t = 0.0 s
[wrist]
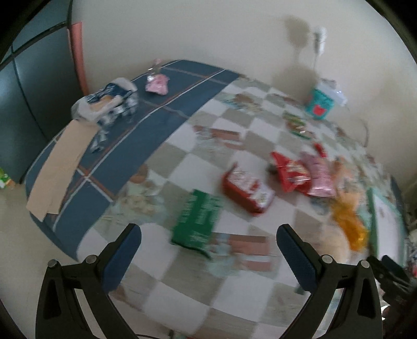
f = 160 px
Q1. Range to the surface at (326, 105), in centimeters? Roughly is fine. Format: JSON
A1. {"value_cm": 37}

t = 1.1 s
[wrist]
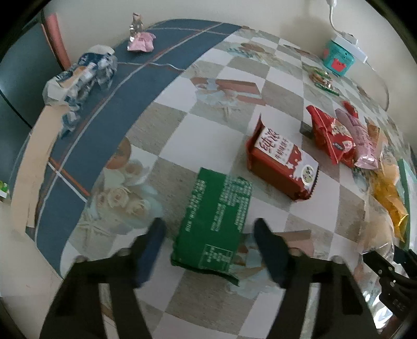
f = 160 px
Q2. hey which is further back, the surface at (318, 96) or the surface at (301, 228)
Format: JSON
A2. {"value": "surface at (318, 96)"}

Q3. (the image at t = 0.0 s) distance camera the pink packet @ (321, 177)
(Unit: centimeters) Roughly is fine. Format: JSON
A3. {"value_cm": 23}

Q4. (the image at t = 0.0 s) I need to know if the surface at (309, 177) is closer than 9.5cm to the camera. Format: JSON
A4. {"value": false}

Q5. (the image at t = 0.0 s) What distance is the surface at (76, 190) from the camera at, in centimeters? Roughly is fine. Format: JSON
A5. {"value_cm": 19}

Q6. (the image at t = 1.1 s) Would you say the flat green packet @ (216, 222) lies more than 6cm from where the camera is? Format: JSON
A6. {"value": true}

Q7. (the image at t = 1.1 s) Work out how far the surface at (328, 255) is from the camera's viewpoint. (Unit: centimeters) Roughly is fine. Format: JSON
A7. {"value_cm": 12}

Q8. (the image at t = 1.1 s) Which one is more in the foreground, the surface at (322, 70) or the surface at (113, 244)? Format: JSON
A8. {"value": "surface at (113, 244)"}

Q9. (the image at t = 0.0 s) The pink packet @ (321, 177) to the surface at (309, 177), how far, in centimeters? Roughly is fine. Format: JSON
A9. {"value_cm": 3}

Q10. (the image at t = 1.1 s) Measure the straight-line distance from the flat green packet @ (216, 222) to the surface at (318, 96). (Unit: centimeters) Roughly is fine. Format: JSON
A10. {"value_cm": 27}

